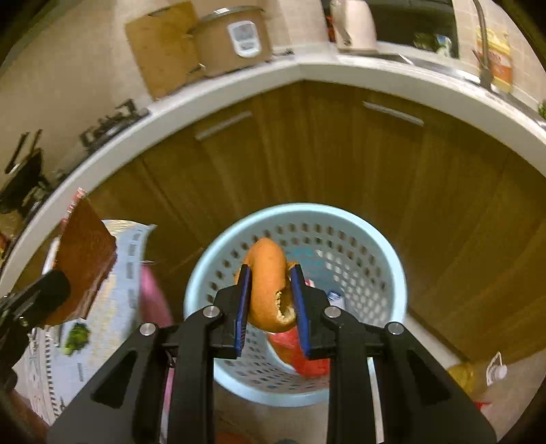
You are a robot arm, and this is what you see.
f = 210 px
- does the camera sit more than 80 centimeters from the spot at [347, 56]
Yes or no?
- No.
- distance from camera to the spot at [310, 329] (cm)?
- 7.1 centimeters or so.
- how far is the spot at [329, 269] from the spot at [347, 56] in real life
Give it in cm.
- It's about 57.6 centimeters.
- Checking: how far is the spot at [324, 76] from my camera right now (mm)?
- That's 401 millimeters.
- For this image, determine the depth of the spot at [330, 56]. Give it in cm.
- It's roughly 46.5 centimeters from the lens.
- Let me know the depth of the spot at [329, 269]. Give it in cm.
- I'd estimate 37.9 centimeters.
